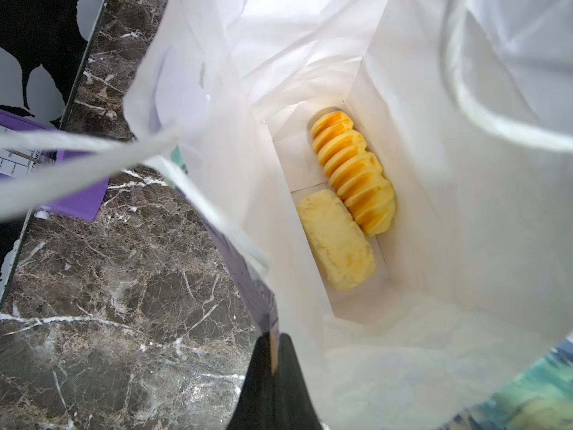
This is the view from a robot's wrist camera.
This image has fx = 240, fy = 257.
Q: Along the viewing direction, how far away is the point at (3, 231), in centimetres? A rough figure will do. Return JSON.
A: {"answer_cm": 29}
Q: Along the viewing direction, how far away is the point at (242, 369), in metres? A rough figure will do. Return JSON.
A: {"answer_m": 0.29}
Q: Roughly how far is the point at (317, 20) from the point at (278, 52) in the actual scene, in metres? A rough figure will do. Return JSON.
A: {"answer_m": 0.03}
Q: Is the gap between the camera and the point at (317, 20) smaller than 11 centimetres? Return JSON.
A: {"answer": false}
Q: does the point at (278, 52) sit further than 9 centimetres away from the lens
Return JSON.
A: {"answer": true}
